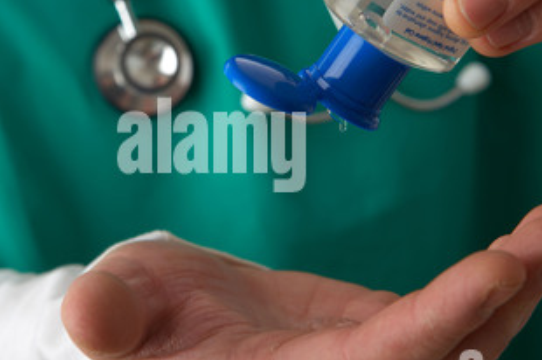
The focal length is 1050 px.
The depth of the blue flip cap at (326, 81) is 342 mm.
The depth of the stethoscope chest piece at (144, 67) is 432 mm.
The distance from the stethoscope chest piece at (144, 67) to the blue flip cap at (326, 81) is 112 mm.
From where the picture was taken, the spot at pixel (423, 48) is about 339 mm away.
